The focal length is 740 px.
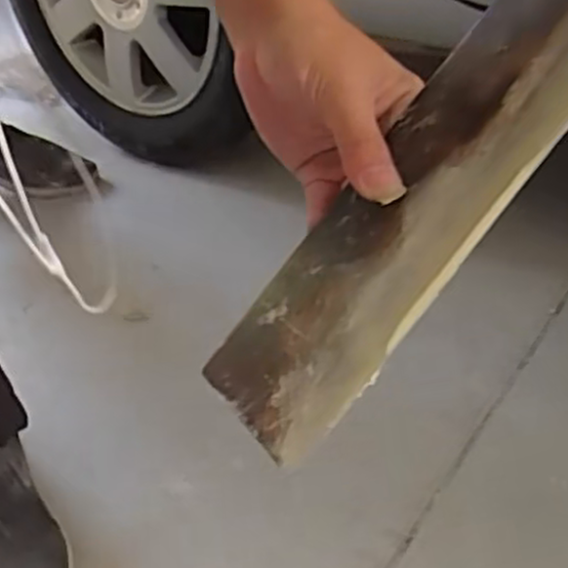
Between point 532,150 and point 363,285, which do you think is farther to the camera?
point 363,285

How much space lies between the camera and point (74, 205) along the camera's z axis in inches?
44.79

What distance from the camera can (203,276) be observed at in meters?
1.06

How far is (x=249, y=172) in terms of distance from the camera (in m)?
1.11

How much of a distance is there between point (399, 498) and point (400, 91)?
0.42 meters

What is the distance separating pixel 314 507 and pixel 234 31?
0.45 meters

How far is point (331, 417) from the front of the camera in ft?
0.95

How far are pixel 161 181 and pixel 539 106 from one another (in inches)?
36.00

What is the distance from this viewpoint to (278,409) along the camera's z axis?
0.31m

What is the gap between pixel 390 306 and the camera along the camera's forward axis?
11.65 inches

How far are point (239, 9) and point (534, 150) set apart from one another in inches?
6.84

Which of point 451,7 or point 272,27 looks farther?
point 451,7

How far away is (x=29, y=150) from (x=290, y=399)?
3.156 feet

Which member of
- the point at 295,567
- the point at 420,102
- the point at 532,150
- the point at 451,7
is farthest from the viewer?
the point at 451,7

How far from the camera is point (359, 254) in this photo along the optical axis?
1.071 ft

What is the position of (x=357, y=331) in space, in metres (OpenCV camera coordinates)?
(0.031, 0.019, 0.303)

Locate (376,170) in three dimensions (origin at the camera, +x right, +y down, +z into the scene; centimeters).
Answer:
(4.1, -5.1, 32.7)

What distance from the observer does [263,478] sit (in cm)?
71.7

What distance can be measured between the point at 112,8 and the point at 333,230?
91.1cm

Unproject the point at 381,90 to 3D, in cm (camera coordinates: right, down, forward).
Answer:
(4.7, -9.4, 35.3)

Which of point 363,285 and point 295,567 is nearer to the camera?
point 363,285

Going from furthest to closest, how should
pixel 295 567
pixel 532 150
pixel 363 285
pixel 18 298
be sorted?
1. pixel 18 298
2. pixel 295 567
3. pixel 363 285
4. pixel 532 150

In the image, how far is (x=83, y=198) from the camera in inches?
44.98
